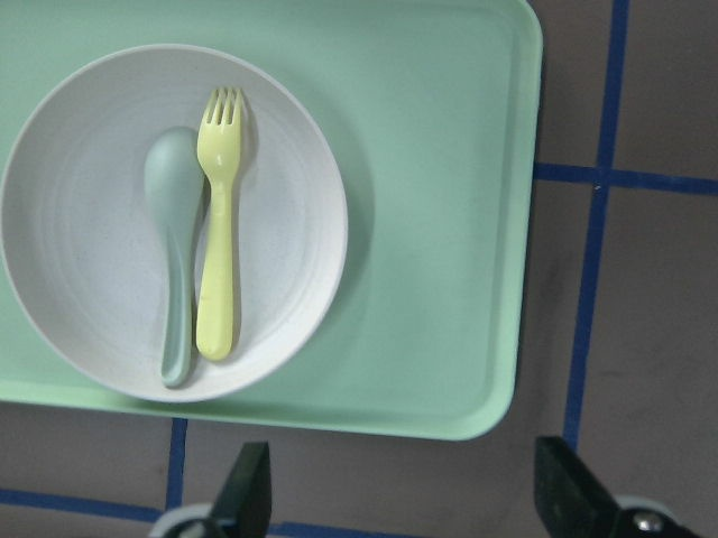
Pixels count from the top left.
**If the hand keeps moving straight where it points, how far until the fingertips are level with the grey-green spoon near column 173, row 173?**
Roughly 5.6 inches

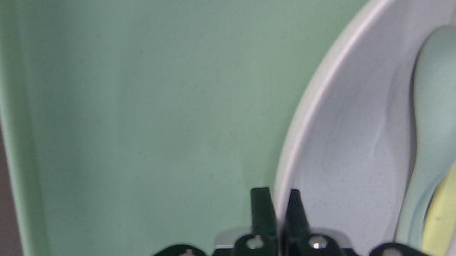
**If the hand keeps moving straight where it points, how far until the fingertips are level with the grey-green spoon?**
Roughly 1.2 inches

